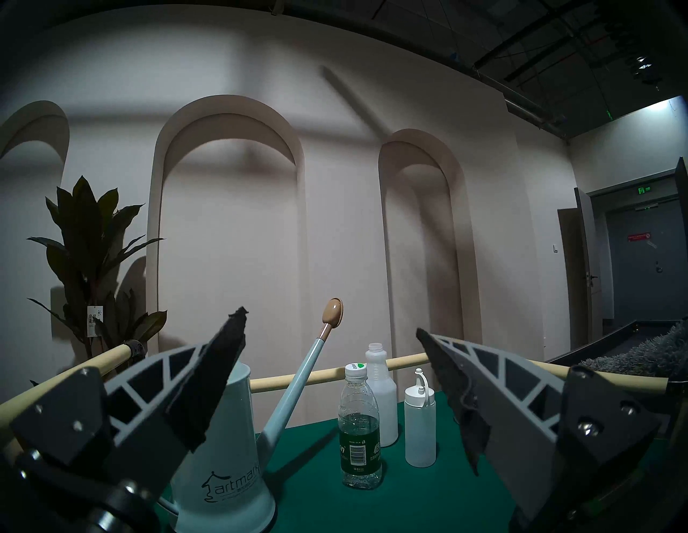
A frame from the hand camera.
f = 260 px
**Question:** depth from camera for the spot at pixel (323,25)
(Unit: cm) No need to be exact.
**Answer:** Approx. 169 cm.

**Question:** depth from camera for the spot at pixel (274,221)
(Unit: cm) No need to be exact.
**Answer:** Approx. 157 cm.

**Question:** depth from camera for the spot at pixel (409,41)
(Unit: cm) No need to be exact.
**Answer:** Approx. 194 cm.

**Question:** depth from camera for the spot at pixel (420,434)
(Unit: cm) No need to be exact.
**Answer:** Approx. 39 cm.

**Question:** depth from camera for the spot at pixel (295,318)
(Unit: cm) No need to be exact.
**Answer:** Approx. 154 cm.

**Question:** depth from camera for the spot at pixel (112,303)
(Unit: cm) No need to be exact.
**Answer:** Approx. 100 cm.

